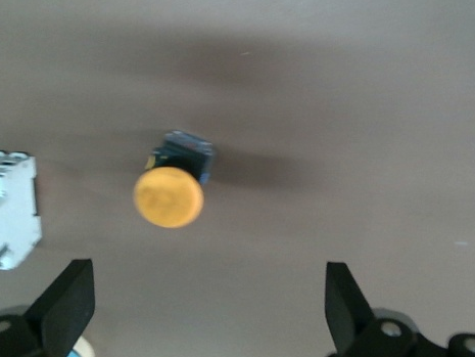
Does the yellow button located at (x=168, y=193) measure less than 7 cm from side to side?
yep
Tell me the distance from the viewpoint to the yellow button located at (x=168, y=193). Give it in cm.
23.1
